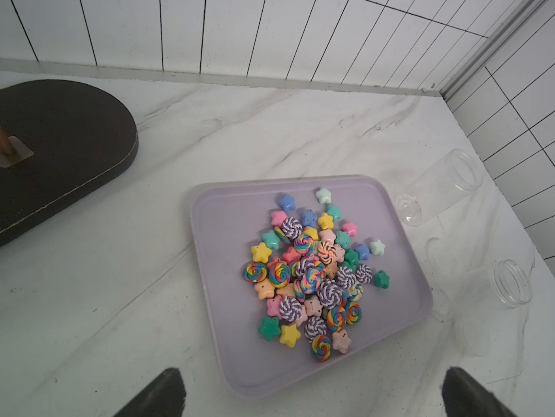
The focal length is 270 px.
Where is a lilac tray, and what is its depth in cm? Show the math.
Location: (230, 212)
Edge pixels: (260, 183), (339, 361)
Apparent size = √((339 − 260)² + (361 − 183)²) = 195 px
Physical size ≈ 22.2 cm
Depth = focal length × physical size / apparent size = 270 × 22.2 / 195 = 30.7 cm
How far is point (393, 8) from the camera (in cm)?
45.6
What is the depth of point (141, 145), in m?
0.307
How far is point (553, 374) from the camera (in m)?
0.462
